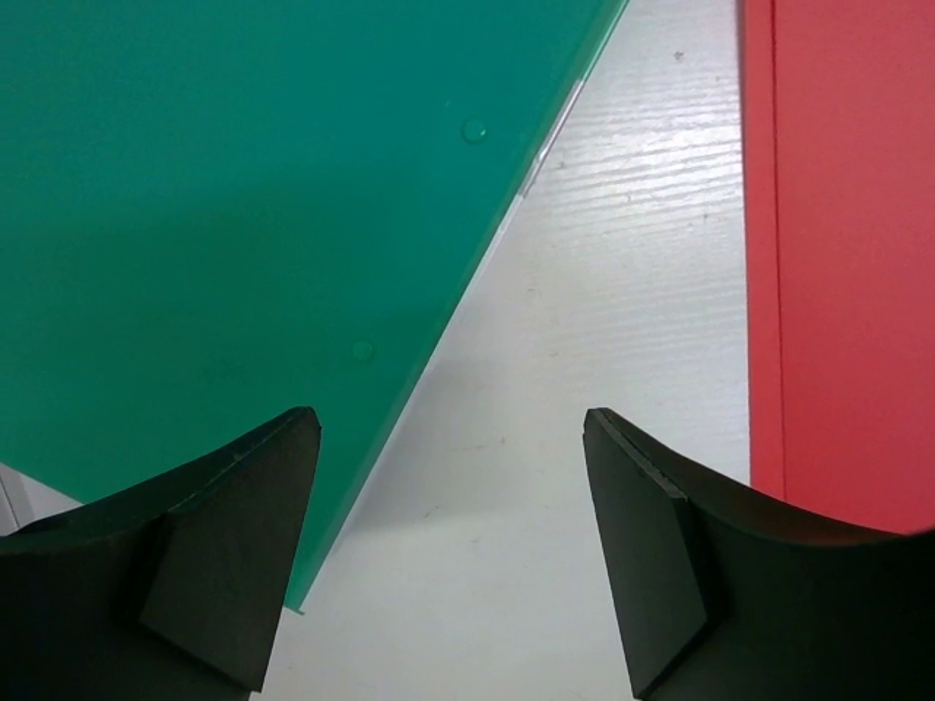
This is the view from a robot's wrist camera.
1. How far must I translate sideways so my jaws align with the green plastic folder located at 260,190? No need to be exact. Answer in a sentence.
The left/right gap between the gripper fingers and the green plastic folder located at 260,190 measures 0.07 m left.
2. how far till the fingertips are even with the red cover located at 839,73
No need to be exact. Answer in a sentence.
The gripper's remaining advance to be level with the red cover located at 839,73 is 0.12 m.
3. I need to center on the red cover located at 839,73. Shift left or right? Answer in a sentence.
To grasp the red cover located at 839,73, the jaws have to slide right.
4. Quick check: fingertips to the green plastic folder located at 260,190, along the approach axis, how far? No need to be exact. Answer in a sentence.
Along the gripper's pointing direction, the green plastic folder located at 260,190 lies ahead of the fingertips by 0.09 m.
